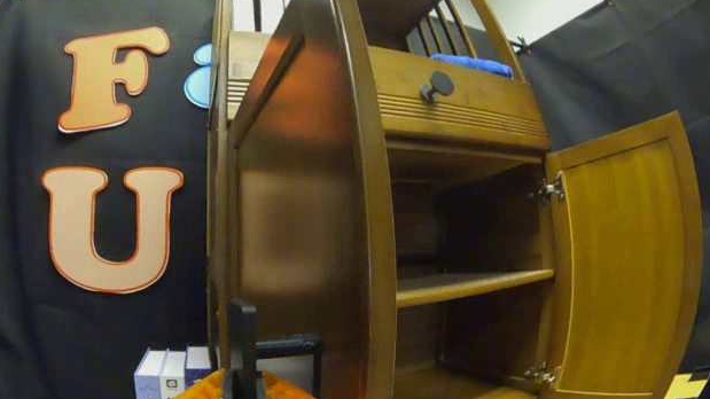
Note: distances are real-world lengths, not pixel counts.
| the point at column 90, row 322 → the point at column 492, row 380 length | 34.8 in |
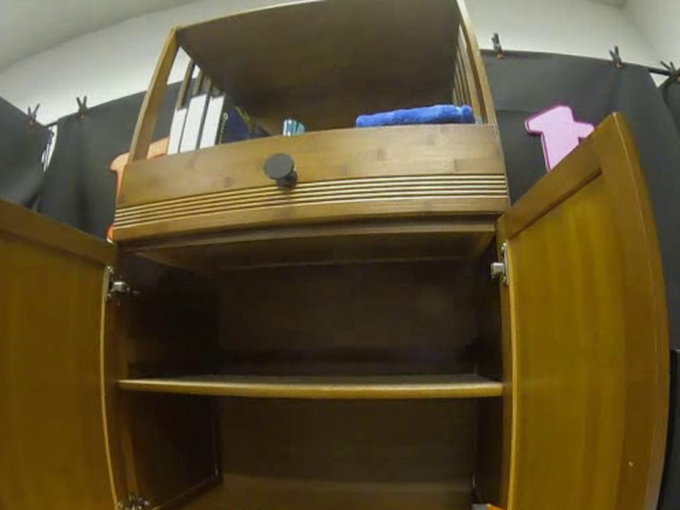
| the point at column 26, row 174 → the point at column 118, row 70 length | 24.3 in |
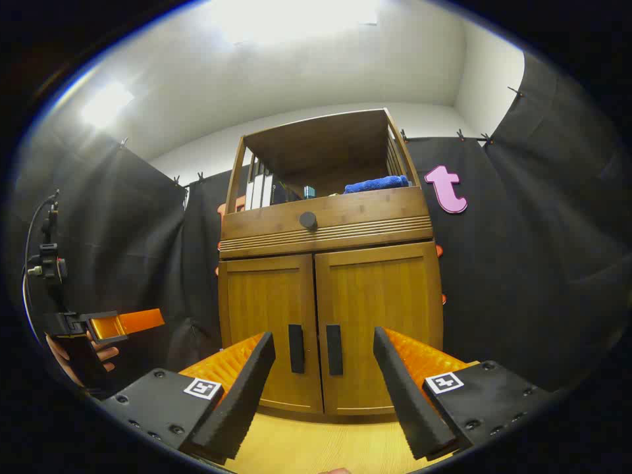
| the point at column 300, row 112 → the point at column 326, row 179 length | 58.8 in |
